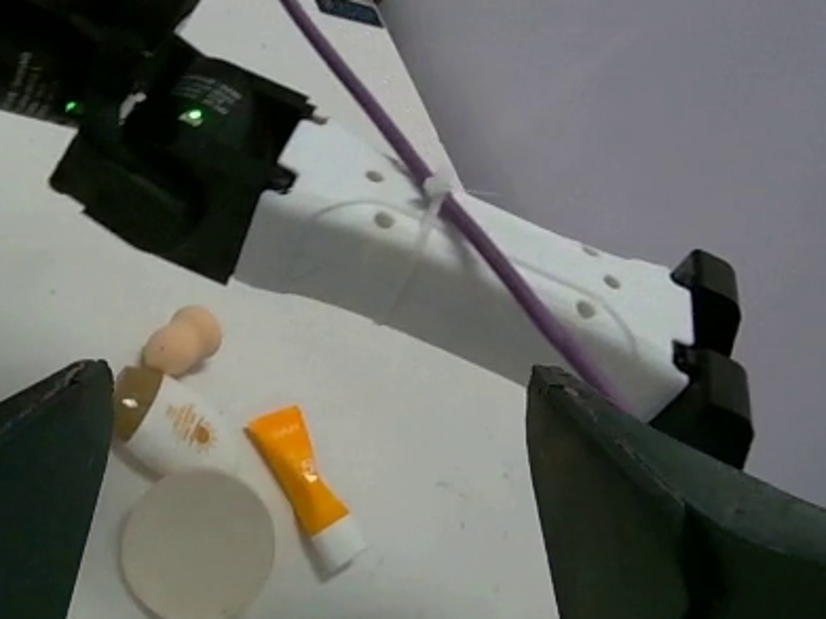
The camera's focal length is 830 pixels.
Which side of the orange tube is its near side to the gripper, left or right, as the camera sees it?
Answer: right
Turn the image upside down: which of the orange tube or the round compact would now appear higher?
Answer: the round compact
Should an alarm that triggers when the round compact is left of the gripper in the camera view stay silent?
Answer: no
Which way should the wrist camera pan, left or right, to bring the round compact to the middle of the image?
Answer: left
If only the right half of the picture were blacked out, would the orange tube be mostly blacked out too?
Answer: no
